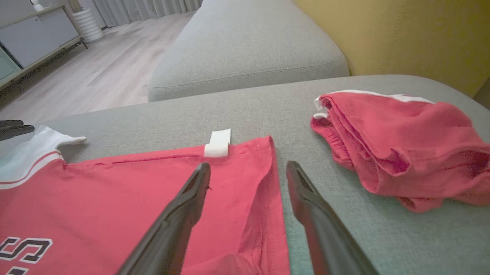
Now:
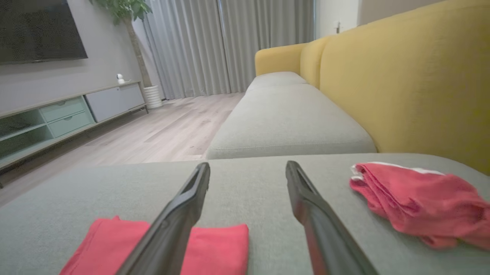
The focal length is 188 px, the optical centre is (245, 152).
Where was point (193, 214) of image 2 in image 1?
on the gripper
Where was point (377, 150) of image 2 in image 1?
[350, 73]
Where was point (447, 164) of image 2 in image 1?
[430, 86]
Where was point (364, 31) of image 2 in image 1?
out of view
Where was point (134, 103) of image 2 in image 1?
[65, 37]
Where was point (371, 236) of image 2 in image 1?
[331, 198]
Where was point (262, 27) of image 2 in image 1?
out of view
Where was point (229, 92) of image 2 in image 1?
[185, 10]
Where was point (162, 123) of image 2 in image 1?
[106, 59]
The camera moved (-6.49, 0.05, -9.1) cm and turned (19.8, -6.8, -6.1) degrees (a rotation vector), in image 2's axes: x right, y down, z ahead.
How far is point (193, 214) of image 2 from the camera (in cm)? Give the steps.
Same point in image 1: it moves with the camera, so can't triangulate
Depth: about 8.1 cm
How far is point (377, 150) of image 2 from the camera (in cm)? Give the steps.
Same point in image 1: (350, 73)
Lens distortion: small
Without the rotation = (350, 73) rotated by (-19.8, 6.8, 6.1) degrees = (377, 151)
Parallax in y = 151 - 150 = 1 px, too small to triangulate
Depth: about 58.7 cm
